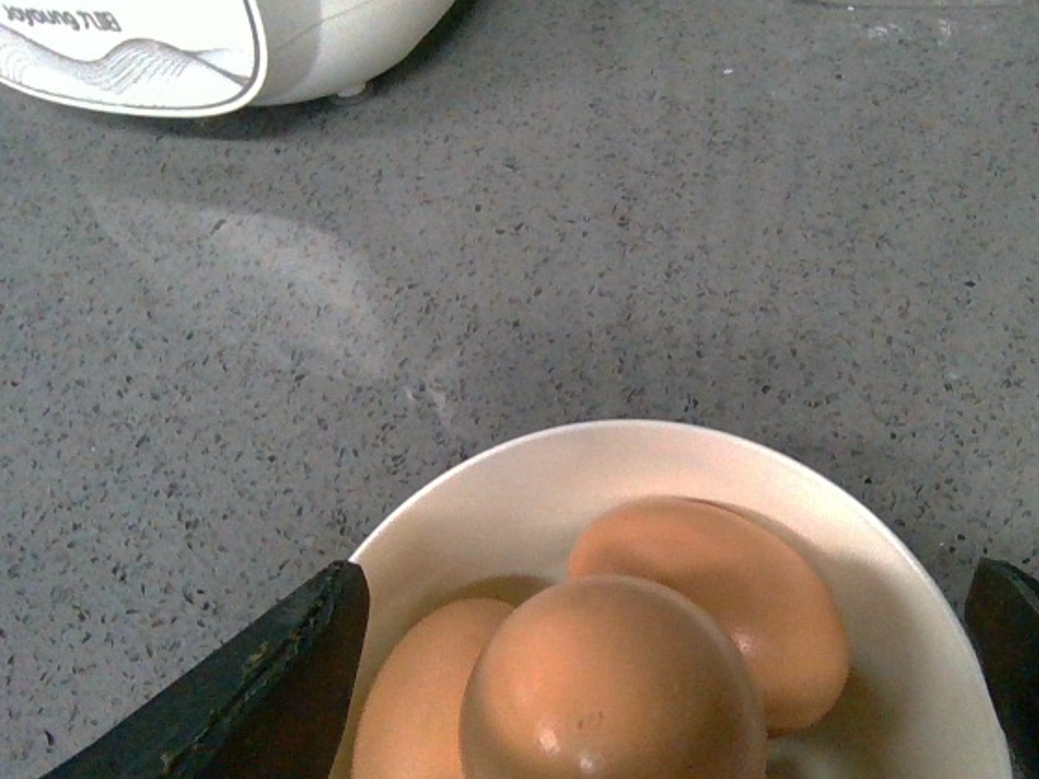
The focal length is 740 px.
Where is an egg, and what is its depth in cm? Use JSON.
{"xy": [616, 737], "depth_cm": 8.5}
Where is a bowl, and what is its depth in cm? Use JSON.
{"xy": [509, 520], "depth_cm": 14.8}
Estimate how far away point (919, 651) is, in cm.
12.3
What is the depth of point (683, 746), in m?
0.086
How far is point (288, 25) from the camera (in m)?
0.234
